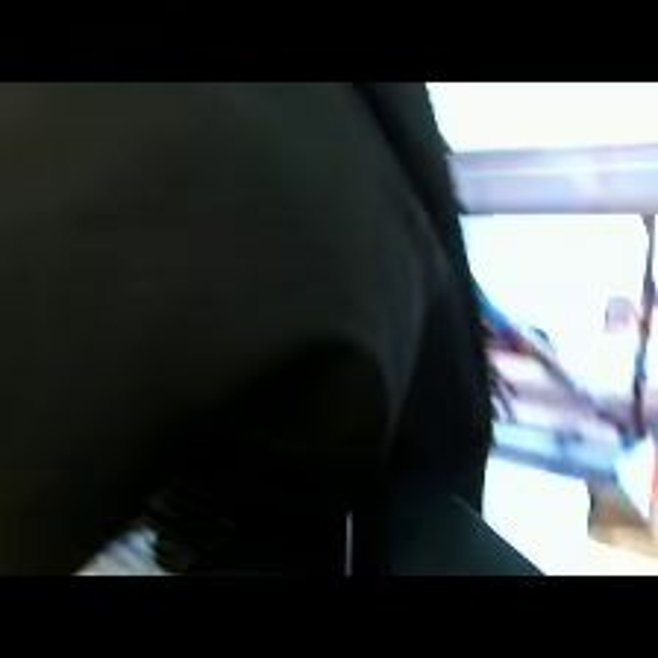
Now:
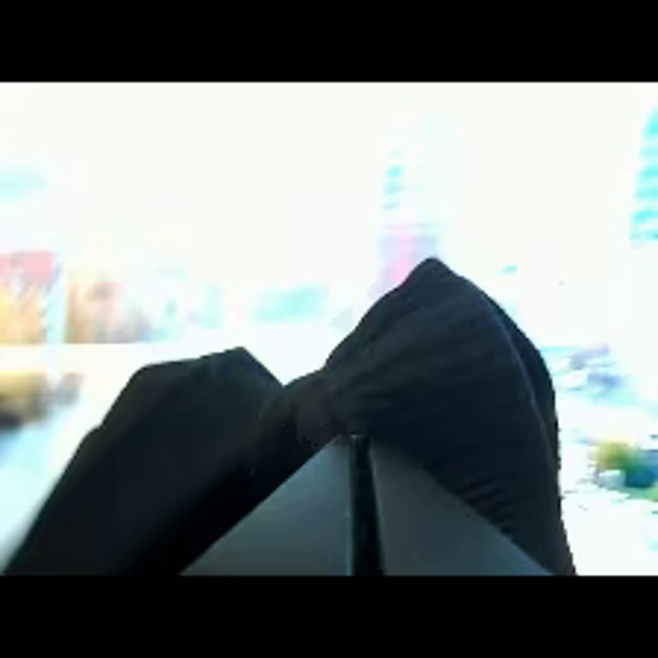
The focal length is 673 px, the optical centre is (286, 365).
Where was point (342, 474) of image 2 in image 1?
on the gripper
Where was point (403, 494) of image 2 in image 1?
on the gripper
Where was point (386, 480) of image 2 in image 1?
on the gripper
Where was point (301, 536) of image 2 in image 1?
on the gripper
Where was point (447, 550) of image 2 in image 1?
on the gripper
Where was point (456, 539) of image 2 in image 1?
on the gripper
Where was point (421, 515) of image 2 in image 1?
on the gripper
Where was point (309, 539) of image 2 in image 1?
on the gripper
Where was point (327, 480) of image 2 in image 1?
on the gripper
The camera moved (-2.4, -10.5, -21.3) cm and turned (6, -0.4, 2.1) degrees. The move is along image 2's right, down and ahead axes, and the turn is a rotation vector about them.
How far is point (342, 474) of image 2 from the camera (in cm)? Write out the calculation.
Match in image 1: it moves with the camera, so can't triangulate
Depth by eye ≈ 13.6 cm
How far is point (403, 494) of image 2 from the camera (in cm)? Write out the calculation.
Match in image 1: it moves with the camera, so can't triangulate
Depth by eye ≈ 12.6 cm
